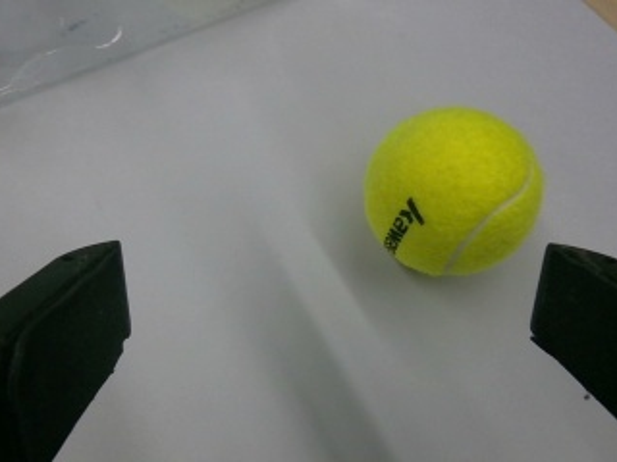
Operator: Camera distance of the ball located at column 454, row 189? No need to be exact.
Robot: about 0.14 meters
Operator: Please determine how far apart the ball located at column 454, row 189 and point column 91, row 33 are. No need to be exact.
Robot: about 0.22 meters
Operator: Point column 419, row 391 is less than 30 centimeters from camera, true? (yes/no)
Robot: yes
